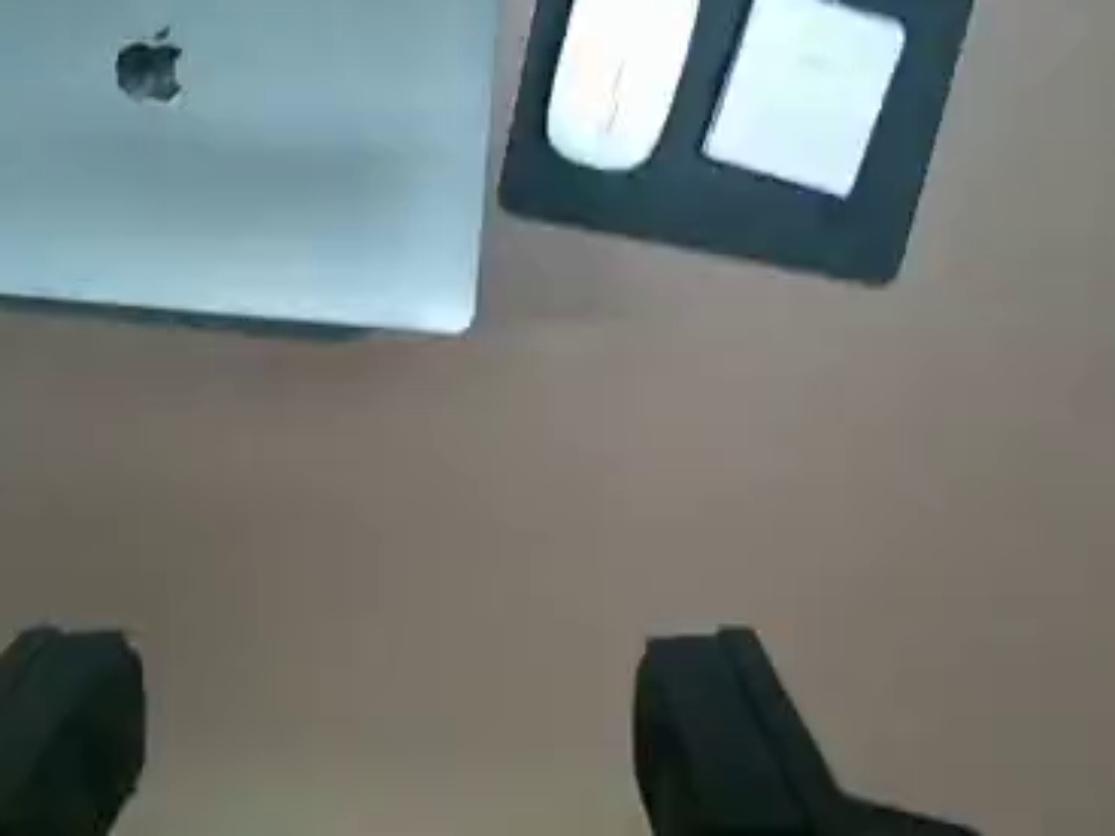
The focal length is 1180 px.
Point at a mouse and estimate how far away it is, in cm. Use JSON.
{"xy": [634, 4], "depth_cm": 54.5}
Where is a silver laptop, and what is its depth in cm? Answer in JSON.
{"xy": [177, 80], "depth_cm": 51.6}
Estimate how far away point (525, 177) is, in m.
0.587
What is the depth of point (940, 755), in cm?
66.1
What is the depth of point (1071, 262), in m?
0.596
